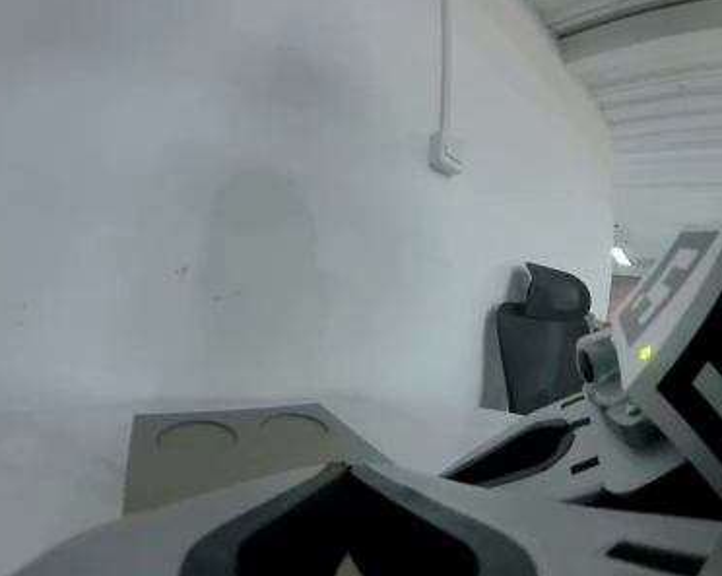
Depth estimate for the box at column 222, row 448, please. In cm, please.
Around 23.5 cm.
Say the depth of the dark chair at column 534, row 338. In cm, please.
About 87.1 cm.
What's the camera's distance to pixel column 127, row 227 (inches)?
The depth is 14.1 in.
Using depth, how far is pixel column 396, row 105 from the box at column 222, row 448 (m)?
That's roughly 0.738 m.
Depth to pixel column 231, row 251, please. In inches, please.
Maybe 17.7 in.
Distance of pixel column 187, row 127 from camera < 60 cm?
yes
